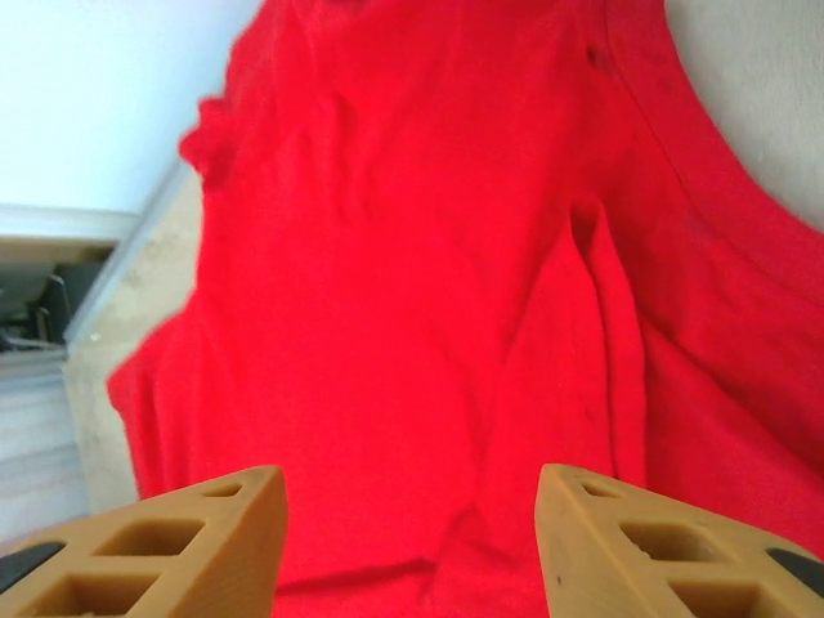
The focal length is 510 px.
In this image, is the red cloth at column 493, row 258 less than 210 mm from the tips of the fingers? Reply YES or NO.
YES
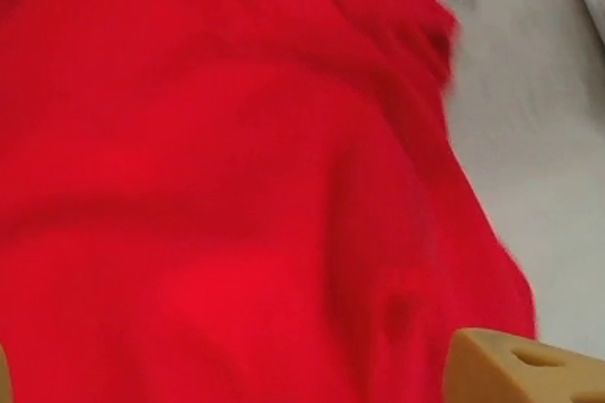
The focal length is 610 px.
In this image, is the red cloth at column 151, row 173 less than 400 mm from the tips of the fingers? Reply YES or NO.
YES
